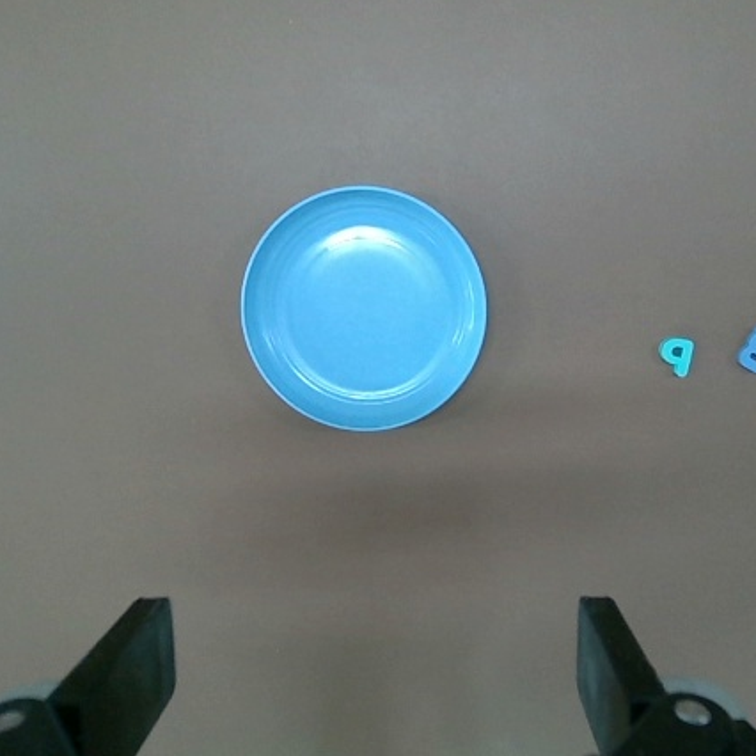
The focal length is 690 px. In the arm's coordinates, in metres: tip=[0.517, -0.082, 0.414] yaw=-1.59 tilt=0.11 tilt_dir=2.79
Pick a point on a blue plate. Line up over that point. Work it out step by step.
Blue plate: at (362, 290)
Spot straight below the gripper: (426, 331)
Error right in the picture: about -0.052 m
Error up in the picture: about 0.035 m
Picture right, in the arm's axes = (cos(yaw), sin(yaw)) = (cos(-1.59), sin(-1.59)) = (-0.019, -1.000)
Picture up, in the arm's axes = (-sin(yaw), cos(yaw)) = (1.000, -0.019)
Move = error right * picture right + error up * picture up = -0.052 * (-0.019, -1.000) + 0.035 * (1.000, -0.019) = (0.036, 0.051) m
Goal = tip + move = (0.517, -0.082) + (0.036, 0.051) = (0.553, -0.031) m
Distance to move = sqrt(0.036^2 + 0.051^2) = 0.062 m
Lined up already (within 0.02 m)? 0.062 >= 0.02, so no
